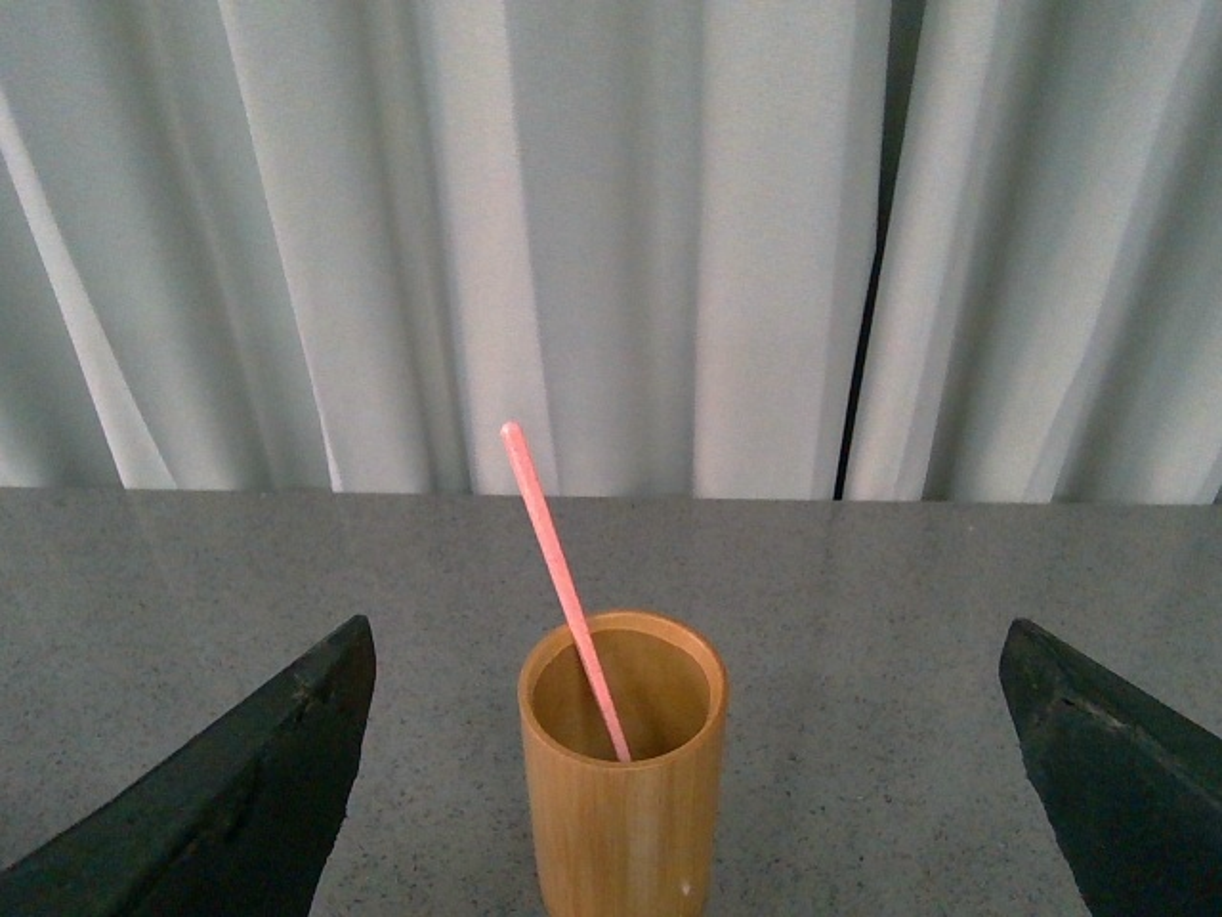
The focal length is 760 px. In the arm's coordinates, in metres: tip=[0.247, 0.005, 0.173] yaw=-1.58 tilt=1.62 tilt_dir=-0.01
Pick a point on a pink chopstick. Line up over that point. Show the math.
Pink chopstick: pixel (558, 575)
Where the gripper would land: below the picture
Error right in the picture ≈ -0.035 m
Error up in the picture ≈ 0.178 m
Picture right, in the arm's axes = (cos(yaw), sin(yaw)) = (cos(-1.58), sin(-1.58)) = (-0.009, -1.000)
Picture up, in the arm's axes = (-sin(yaw), cos(yaw)) = (1.000, -0.009)
Move = error right × picture right + error up × picture up = -0.035 × (-0.009, -1.000) + 0.178 × (1.000, -0.009) = (0.178, 0.033) m
New position = tip + move = (0.247, 0.005) + (0.178, 0.033) = (0.425, 0.038) m
Length of the move = √(0.178² + 0.033²) = 0.181 m
Lined up already (within 0.02 m)? 0.181 ≥ 0.02, so no
